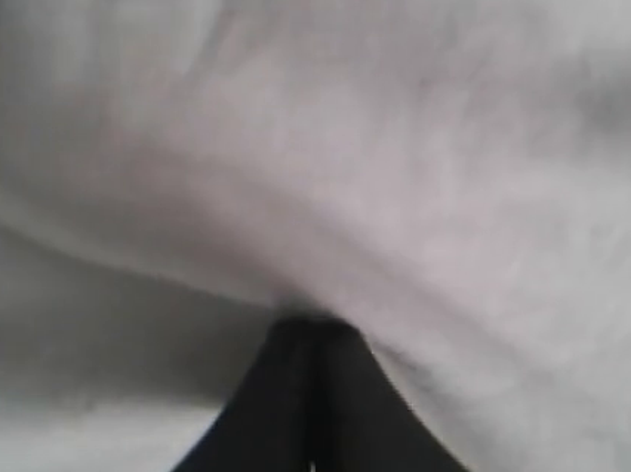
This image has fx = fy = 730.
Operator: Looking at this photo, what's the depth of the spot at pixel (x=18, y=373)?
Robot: 12.4 cm
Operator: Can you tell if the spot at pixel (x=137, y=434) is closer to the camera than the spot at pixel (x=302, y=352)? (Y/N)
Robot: N
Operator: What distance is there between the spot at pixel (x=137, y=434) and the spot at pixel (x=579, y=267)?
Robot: 7.9 cm
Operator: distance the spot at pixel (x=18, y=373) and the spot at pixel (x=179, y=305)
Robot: 2.9 cm
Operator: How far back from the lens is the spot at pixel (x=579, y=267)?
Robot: 12.3 cm
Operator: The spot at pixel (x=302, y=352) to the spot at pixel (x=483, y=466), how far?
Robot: 5.0 cm
